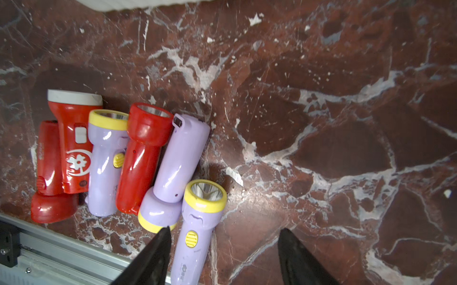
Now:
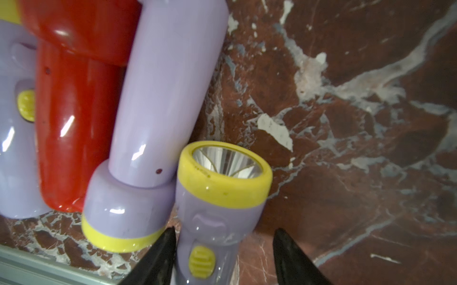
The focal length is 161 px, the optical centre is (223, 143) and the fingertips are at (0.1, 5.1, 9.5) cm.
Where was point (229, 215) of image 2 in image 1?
[204, 215]
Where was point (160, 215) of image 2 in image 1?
[174, 216]
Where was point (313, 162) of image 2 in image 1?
[254, 193]
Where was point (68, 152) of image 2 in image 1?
[134, 183]
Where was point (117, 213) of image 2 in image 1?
[156, 213]
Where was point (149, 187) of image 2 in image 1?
[171, 202]
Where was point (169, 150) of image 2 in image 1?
[181, 185]
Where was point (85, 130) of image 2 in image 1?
[143, 173]
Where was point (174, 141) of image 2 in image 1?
[183, 181]
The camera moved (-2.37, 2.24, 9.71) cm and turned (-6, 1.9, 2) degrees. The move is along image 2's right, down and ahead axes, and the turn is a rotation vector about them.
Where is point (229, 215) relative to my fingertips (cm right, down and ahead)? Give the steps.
Match in image 1: (204, 215)
Lens distortion: small
With the camera's turn undone = (204, 215) rotated by (6, -1.9, -2) degrees = (202, 197)
Disparity in x = 202 − 229 = -27 px
Pixels from centre = 202 − 223 = -21 px
Depth = (focal length × move right − pixels from centre × move ahead) / disparity = (161 × (-2.37) − (-21) × 9.71) / (-27) = (-381.57 − (-203.91)) / (-27) = -177.66 / (-27) = 6.6 cm
Right of the camera ≈ 0.3 cm
Down from the camera ≈ 2.8 cm
From the fingertips = (right, down, depth) − fingertips = (0.3, 2.8, 6.6) − (0.1, 5.1, 9.5) = (0.2, -2.3, -2.9) cm
Between the fingers? no
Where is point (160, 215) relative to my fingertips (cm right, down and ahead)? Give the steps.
Match in image 1: (174, 216)
Lens distortion: small, but non-square pixels can throw off triangulation
Depth ≈ 8.6 cm
Right of the camera ≈ -3.3 cm
Down from the camera ≈ 3.6 cm
From the fingertips = (right, down, depth) − fingertips = (-3.3, 3.6, 8.6) − (0.1, 5.1, 9.5) = (-3.4, -1.5, -0.9) cm
Between the fingers? maybe
